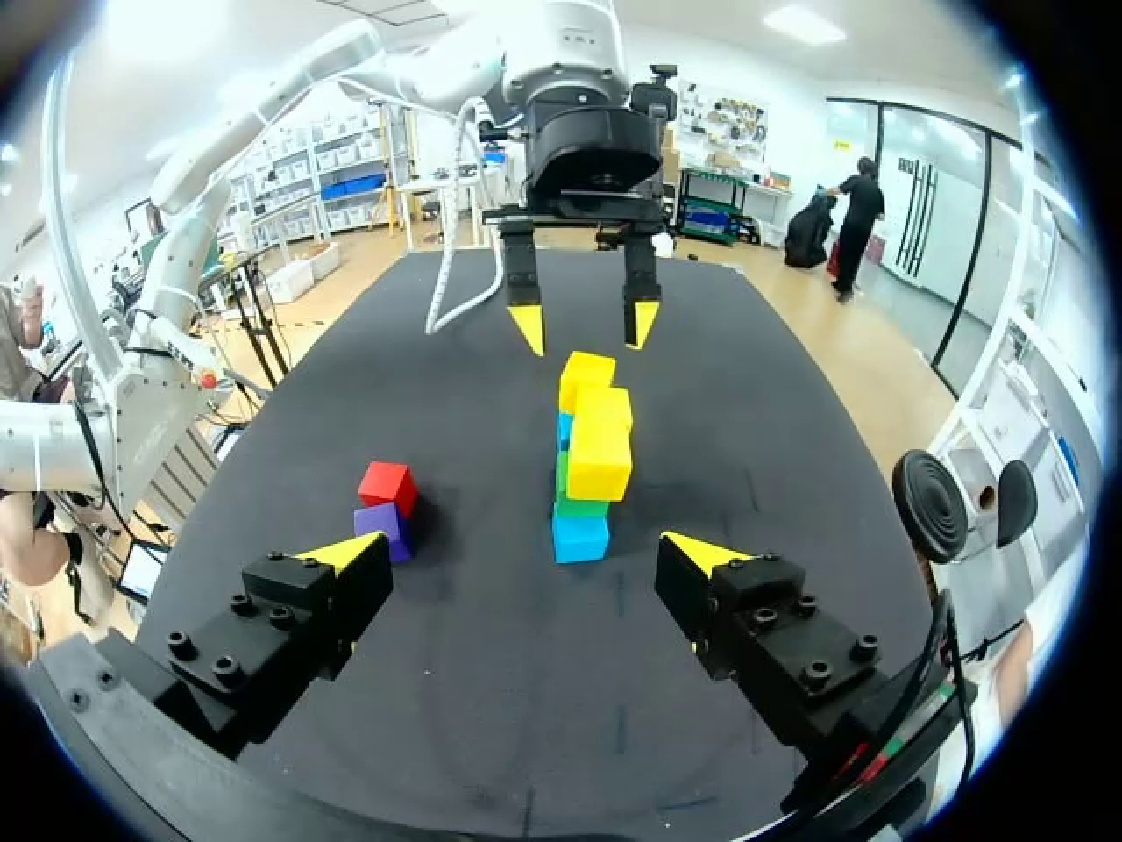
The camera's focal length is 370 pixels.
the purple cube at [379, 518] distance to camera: 214 millimeters
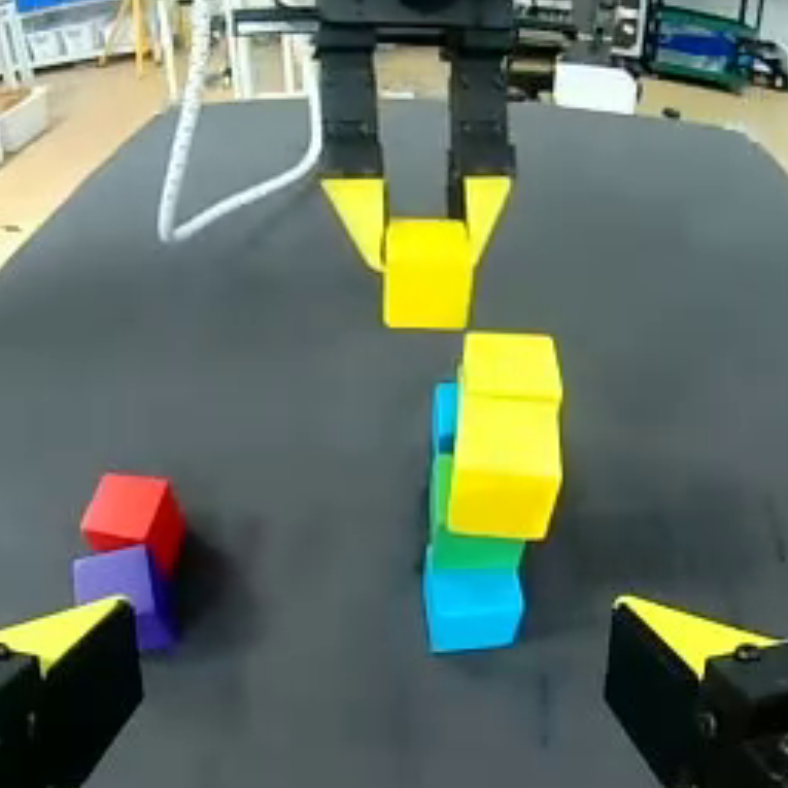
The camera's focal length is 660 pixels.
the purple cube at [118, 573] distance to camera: 214 millimeters
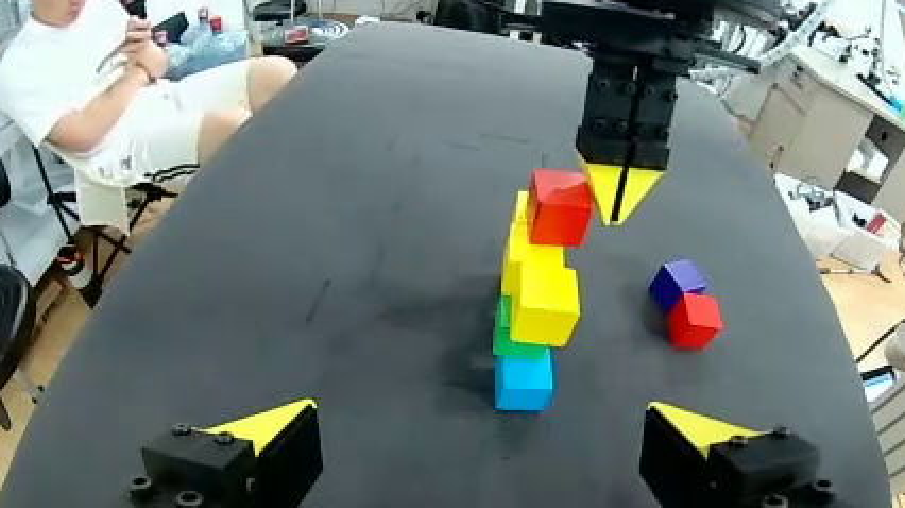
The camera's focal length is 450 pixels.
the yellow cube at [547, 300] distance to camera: 219 millimeters
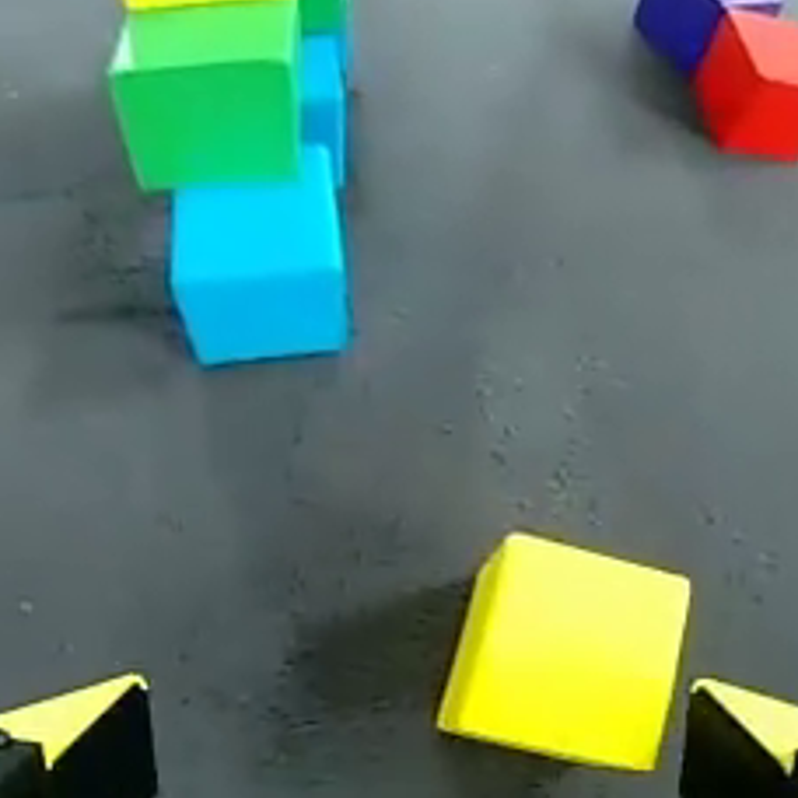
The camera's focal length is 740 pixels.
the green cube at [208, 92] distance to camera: 107 millimeters
